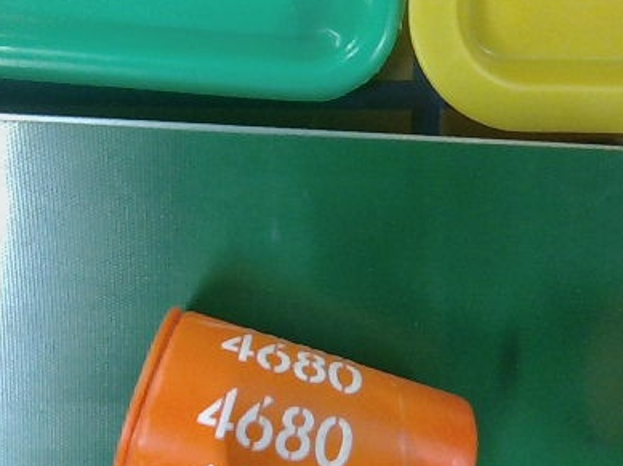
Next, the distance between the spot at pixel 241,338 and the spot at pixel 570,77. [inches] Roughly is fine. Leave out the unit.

5

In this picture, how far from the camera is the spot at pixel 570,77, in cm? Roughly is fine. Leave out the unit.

24

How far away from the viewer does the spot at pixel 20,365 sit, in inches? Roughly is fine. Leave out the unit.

8

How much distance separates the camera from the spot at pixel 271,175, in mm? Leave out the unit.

195

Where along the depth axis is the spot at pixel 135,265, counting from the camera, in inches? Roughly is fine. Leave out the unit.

8

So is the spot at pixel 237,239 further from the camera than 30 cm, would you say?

no

